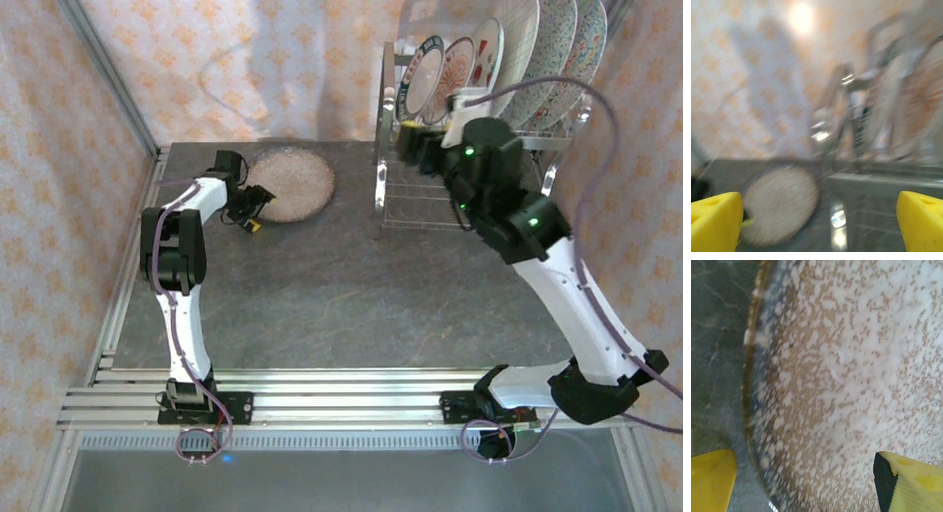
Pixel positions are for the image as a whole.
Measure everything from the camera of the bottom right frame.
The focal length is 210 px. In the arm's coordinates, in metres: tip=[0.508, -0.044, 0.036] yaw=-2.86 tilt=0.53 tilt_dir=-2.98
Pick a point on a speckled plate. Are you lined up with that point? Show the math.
Speckled plate: at (862, 365)
Where the gripper would land: (801, 459)
Offset right in the picture ~ 0.035 m
Offset up in the picture ~ 0.038 m
Picture right, in the arm's axes = (cos(yaw), sin(yaw)) = (cos(-2.86), sin(-2.86)) = (-0.961, -0.278)
Picture up, in the arm's axes = (-sin(yaw), cos(yaw)) = (0.278, -0.961)
Move = offset right * picture right + offset up * picture up = 0.035 * (-0.961, -0.278) + 0.038 * (0.278, -0.961) = (-0.023, -0.046) m
Target = tip + move = (0.508, -0.044) + (-0.023, -0.046) = (0.485, -0.090) m
Length of the move = sqrt((-0.023)**2 + (-0.046)**2) = 0.051 m
Lined up (within 0.02 m)? 0.051 >= 0.02, so no
